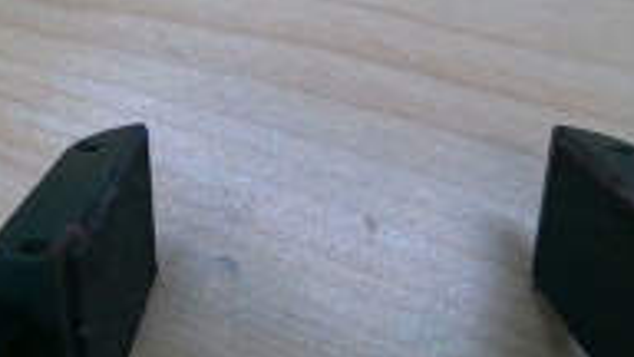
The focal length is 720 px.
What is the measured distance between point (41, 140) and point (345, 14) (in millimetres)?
60

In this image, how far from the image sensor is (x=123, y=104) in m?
0.126

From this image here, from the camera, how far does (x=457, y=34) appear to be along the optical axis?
134 mm

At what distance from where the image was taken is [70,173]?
8.2 cm

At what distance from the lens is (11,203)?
11.7cm

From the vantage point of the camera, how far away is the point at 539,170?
4.84 inches

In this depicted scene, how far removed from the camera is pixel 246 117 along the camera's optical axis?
0.410ft

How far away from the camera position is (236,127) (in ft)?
0.407

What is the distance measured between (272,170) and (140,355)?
0.036m

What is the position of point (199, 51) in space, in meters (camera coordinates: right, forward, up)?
(-0.022, 0.131, 0.024)

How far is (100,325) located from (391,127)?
0.218 feet

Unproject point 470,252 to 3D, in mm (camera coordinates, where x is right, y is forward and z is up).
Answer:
(24, 115, -12)

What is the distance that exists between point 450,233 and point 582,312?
3.2cm

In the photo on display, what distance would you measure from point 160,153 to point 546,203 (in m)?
0.063

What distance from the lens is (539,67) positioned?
13.2 cm

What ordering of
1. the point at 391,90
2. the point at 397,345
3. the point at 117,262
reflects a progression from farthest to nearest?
the point at 391,90, the point at 397,345, the point at 117,262

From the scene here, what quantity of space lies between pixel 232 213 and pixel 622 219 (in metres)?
0.060

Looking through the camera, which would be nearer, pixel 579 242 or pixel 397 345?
pixel 579 242

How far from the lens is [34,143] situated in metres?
0.122

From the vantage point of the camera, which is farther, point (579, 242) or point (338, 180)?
point (338, 180)

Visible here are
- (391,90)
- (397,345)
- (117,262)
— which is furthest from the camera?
(391,90)

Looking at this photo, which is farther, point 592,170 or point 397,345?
point 397,345

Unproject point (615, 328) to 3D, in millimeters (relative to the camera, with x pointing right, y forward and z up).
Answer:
(33, 81, -17)
